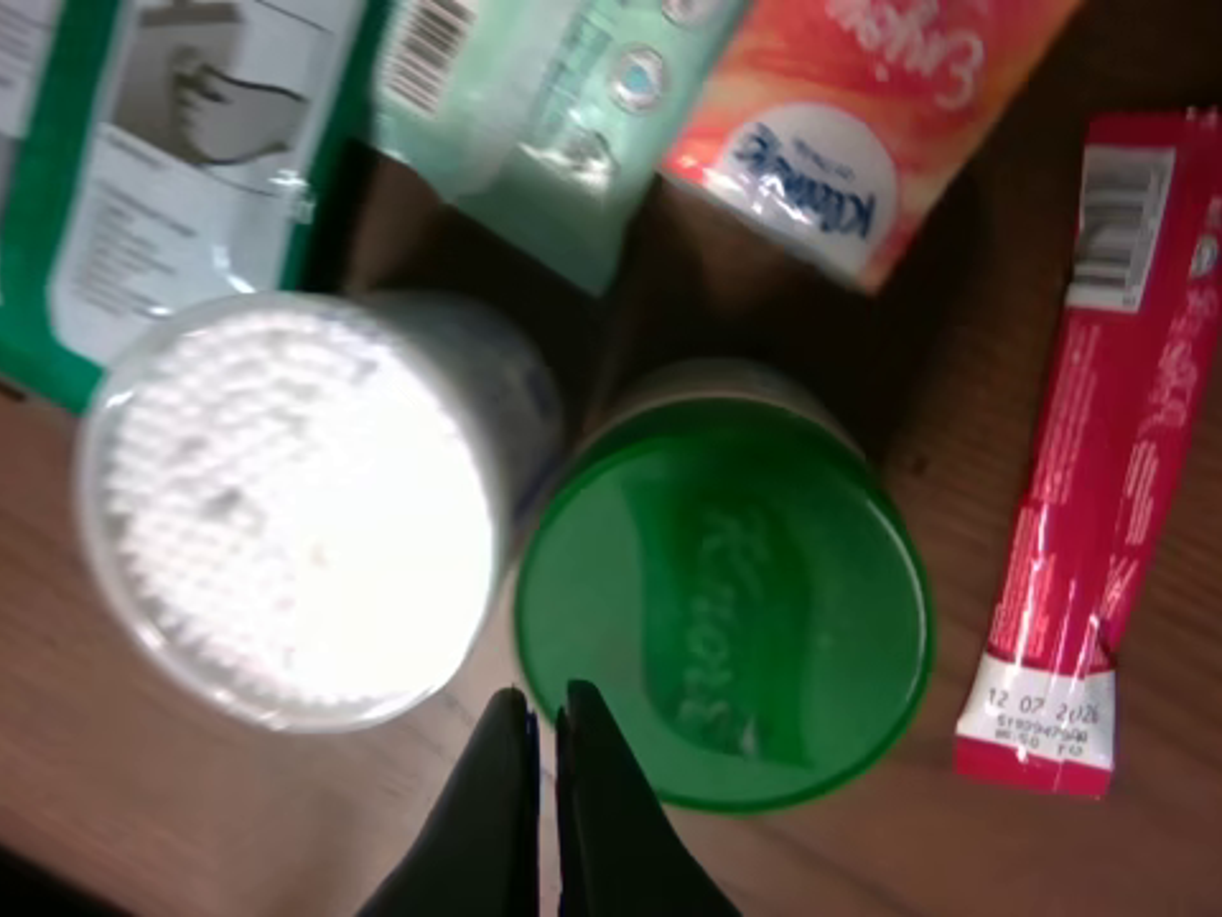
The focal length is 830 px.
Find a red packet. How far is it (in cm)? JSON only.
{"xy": [1177, 166], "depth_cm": 16.4}
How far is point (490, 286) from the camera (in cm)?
20.9
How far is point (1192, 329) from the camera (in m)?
0.168
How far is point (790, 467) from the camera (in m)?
0.122
